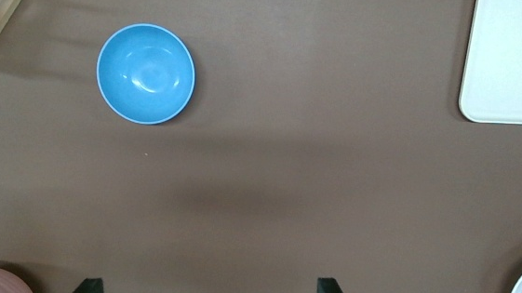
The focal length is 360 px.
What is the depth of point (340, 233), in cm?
59.0
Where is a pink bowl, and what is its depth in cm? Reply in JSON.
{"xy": [1, 282], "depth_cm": 55.9}
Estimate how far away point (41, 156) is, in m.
0.58
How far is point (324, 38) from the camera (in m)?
0.53
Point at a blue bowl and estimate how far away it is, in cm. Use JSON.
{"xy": [145, 68], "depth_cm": 53.1}
